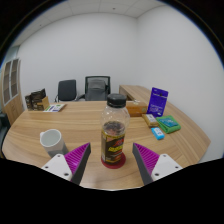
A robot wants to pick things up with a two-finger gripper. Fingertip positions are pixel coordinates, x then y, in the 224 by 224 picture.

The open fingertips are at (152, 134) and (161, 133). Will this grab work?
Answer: Yes

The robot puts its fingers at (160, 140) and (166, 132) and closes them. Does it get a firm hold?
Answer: No

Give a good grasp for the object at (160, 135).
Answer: [[150, 133], [164, 137]]

